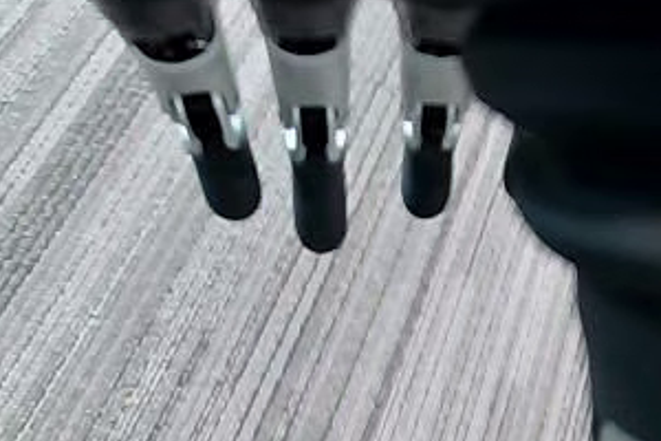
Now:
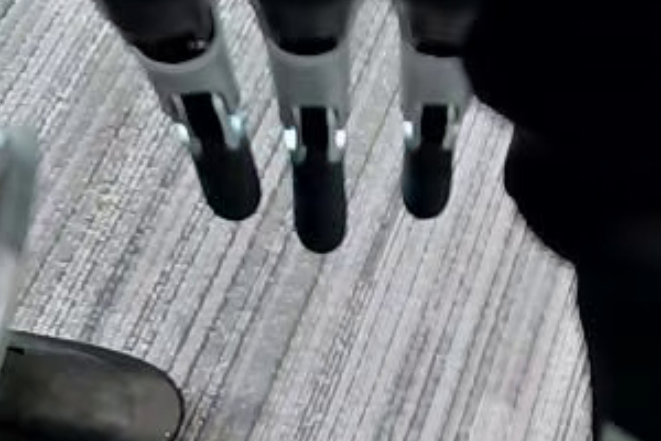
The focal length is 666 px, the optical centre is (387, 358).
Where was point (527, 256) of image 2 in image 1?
[512, 422]
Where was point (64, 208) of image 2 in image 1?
[91, 413]
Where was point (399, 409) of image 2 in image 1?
out of view
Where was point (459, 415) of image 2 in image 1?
out of view
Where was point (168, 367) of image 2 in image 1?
out of view
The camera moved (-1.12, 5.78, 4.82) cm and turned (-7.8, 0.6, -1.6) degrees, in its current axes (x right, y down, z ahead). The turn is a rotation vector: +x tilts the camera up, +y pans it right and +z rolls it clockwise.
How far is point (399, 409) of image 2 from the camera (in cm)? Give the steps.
Same point in image 1: out of view, so can't triangulate
Estimated depth ≈ 43.9 cm
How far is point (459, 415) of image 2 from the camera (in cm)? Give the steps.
Same point in image 1: out of view, so can't triangulate
Estimated depth ≈ 45.3 cm
